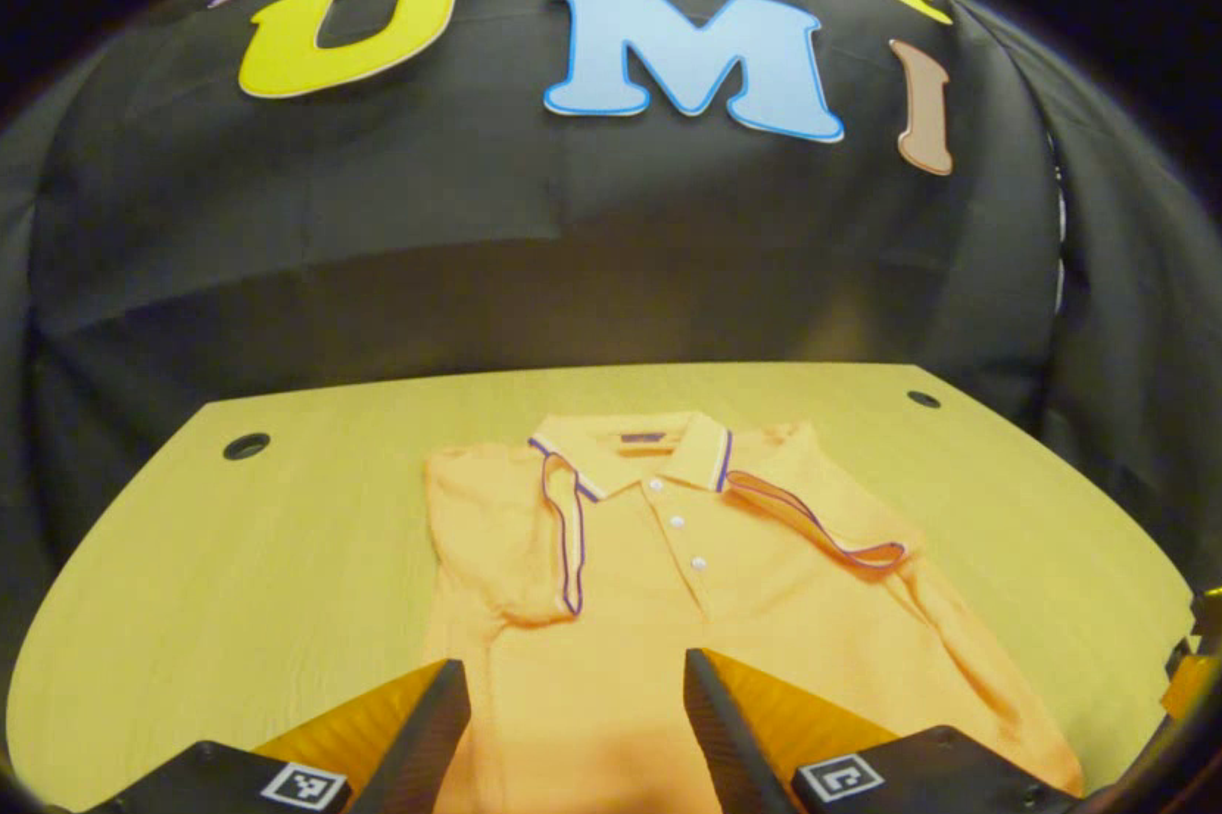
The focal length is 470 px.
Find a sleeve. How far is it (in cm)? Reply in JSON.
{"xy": [496, 530], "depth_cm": 32.1}
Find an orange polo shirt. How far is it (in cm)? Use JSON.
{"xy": [648, 538], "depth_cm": 31.4}
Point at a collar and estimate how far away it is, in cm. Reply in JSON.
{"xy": [589, 442], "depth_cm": 41.3}
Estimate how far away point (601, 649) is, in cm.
23.5
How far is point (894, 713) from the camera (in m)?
0.173
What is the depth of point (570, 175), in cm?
45.5
